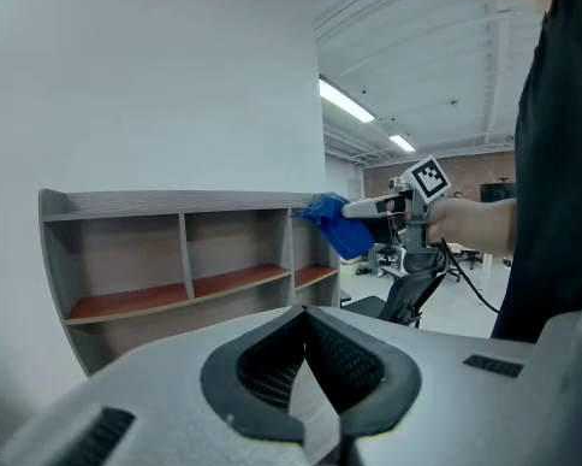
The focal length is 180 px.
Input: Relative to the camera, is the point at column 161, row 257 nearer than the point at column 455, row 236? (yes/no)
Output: no
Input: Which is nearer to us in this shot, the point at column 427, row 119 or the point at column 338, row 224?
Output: Should be the point at column 338, row 224.
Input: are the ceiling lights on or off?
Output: the ceiling lights are on.
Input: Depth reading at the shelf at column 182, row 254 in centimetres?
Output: It's about 39.2 cm away.
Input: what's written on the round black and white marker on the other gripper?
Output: the marker is square, with a blocky pattern
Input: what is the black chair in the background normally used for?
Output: sitting on
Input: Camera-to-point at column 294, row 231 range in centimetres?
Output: It's about 73.4 cm away.
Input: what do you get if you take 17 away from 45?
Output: 28
